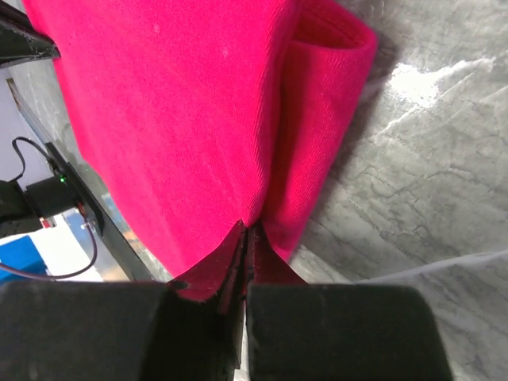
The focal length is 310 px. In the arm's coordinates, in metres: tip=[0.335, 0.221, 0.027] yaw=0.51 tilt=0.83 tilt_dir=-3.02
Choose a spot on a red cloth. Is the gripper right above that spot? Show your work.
Red cloth: at (210, 107)
Where the gripper would land: (269, 215)
Error right in the image ~ -0.015 m
Error up in the image ~ 0.057 m
Image right, in the arm's axes = (cos(yaw), sin(yaw)) = (cos(0.51), sin(0.51)) = (0.873, 0.488)
Image up, in the arm's axes = (-sin(yaw), cos(yaw)) = (-0.488, 0.873)
Move = error right * image right + error up * image up = -0.015 * (0.873, 0.488) + 0.057 * (-0.488, 0.873) = (-0.041, 0.042) m
Goal = tip + move = (0.335, 0.221) + (-0.041, 0.042) = (0.294, 0.263) m
Length of the move = sqrt((-0.041)**2 + 0.042**2) = 0.059 m
Lined up (within 0.02 m)? 0.059 >= 0.02, so no
